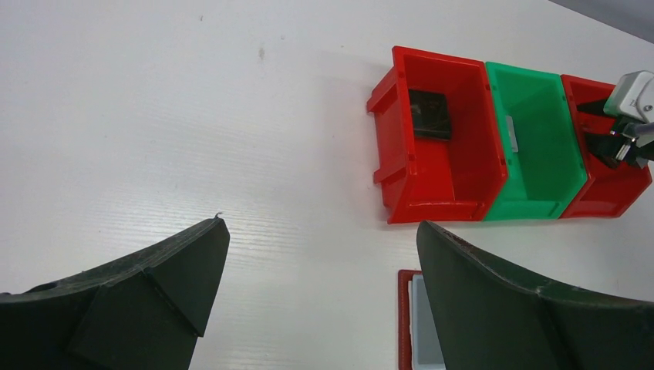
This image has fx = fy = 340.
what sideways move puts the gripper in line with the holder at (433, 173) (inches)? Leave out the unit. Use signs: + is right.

+5.1

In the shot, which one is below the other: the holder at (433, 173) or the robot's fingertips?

the robot's fingertips

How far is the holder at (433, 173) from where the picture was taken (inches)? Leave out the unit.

16.2

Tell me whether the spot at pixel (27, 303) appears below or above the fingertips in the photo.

below

